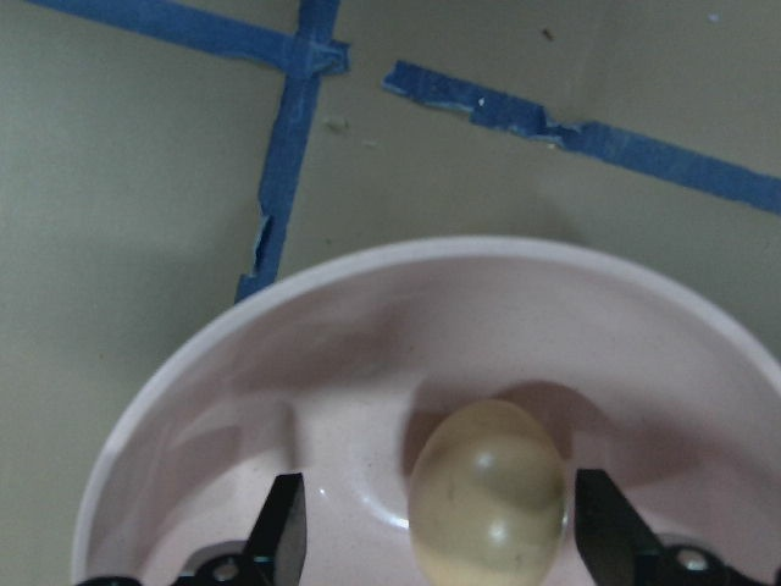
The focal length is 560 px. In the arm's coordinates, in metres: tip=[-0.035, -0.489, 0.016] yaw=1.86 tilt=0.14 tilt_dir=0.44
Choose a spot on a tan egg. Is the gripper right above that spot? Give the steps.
Tan egg: at (488, 490)
Where the gripper would land: (437, 497)
Offset right in the picture: about 0.011 m
Offset up in the picture: about 0.013 m
Picture right, in the arm's axes = (cos(yaw), sin(yaw)) = (cos(1.86), sin(1.86)) = (-0.285, 0.958)
Picture up, in the arm's axes = (-sin(yaw), cos(yaw)) = (-0.958, -0.285)
Move = offset right * picture right + offset up * picture up = 0.011 * (-0.285, 0.958) + 0.013 * (-0.958, -0.285) = (-0.016, 0.007) m
Goal = tip + move = (-0.035, -0.489) + (-0.016, 0.007) = (-0.051, -0.482) m
Length of the move = sqrt((-0.016)^2 + 0.007^2) = 0.017 m
Lined up (within 0.02 m)? 0.017 < 0.02, so yes
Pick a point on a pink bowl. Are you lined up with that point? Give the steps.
Pink bowl: at (245, 368)
Where the gripper would land: (437, 497)
Offset right in the picture: about -0.052 m
Offset up in the picture: about 0.038 m
Picture right, in the arm's axes = (cos(yaw), sin(yaw)) = (cos(1.86), sin(1.86)) = (-0.285, 0.958)
Picture up, in the arm's axes = (-sin(yaw), cos(yaw)) = (-0.958, -0.285)
Move = offset right * picture right + offset up * picture up = -0.052 * (-0.285, 0.958) + 0.038 * (-0.958, -0.285) = (-0.022, -0.061) m
Goal = tip + move = (-0.035, -0.489) + (-0.022, -0.061) = (-0.057, -0.550) m
Length of the move = sqrt((-0.022)^2 + (-0.061)^2) = 0.065 m
Lined up (within 0.02 m)? 0.065 >= 0.02, so no
